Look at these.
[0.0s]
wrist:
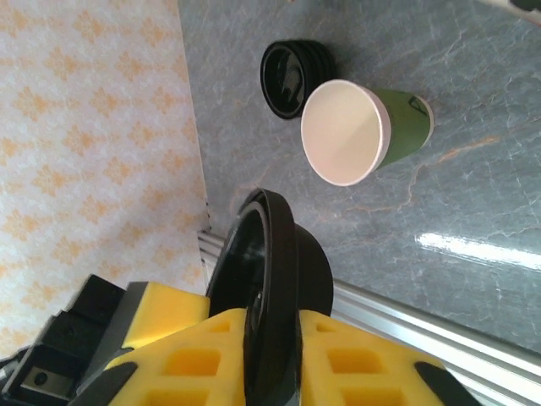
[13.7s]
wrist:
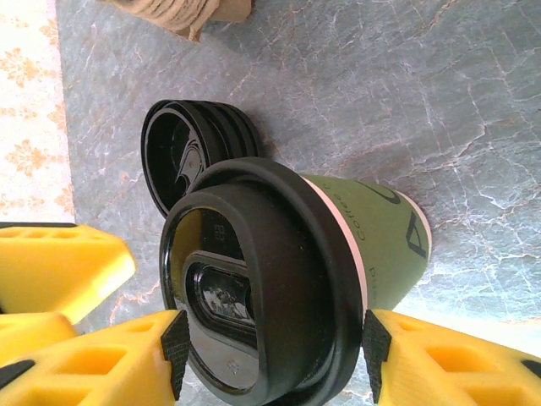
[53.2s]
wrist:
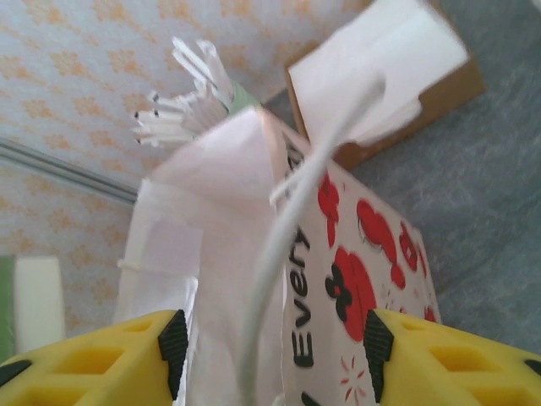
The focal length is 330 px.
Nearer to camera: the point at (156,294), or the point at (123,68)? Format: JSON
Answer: {"answer": "point at (156,294)"}
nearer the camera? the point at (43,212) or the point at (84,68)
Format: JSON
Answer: {"answer": "point at (84,68)"}
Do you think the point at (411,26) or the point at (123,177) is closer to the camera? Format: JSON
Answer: {"answer": "point at (411,26)"}
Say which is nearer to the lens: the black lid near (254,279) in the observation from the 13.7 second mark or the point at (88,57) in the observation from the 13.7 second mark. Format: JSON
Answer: {"answer": "black lid near (254,279) in the observation from the 13.7 second mark"}
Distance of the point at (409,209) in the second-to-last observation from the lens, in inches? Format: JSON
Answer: {"answer_in": 6.6}
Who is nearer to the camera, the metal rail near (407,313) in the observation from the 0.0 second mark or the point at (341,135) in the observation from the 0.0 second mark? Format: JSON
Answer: {"answer": "point at (341,135) in the observation from the 0.0 second mark"}
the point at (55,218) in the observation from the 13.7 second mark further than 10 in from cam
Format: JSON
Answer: {"answer": true}
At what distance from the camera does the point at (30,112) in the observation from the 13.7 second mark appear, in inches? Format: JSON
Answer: {"answer_in": 21.0}
